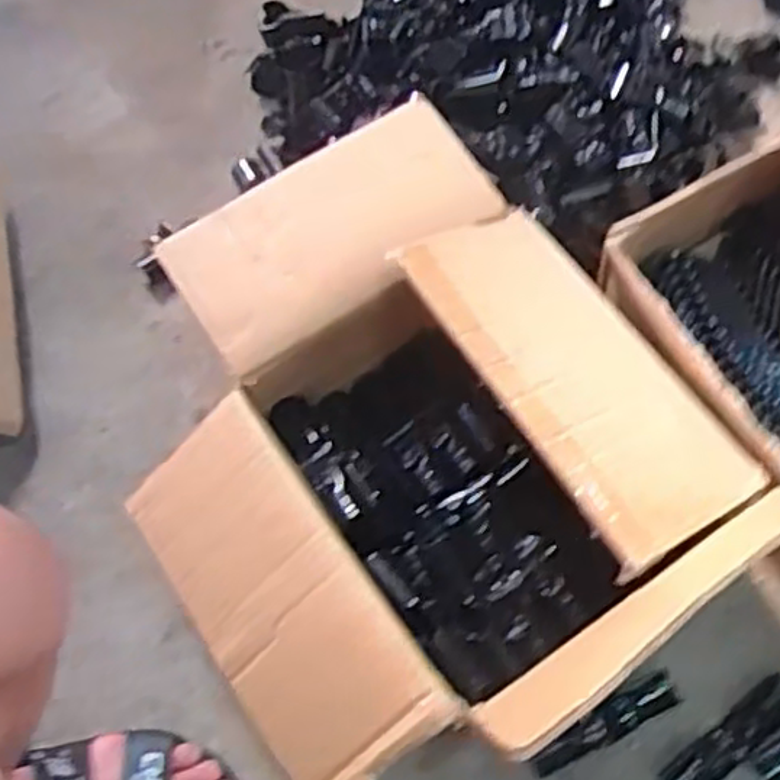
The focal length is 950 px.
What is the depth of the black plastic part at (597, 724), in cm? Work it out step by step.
Edge pixels: (531, 767), (672, 682)
Physical size: about 13.0 cm
Size in the image = sqrt((672 - 531)^2 + (767 - 682)^2) = 165 px
Depth = focal length * physical size / size in the image = 950 * 13.0 / 165 = 74.8 cm
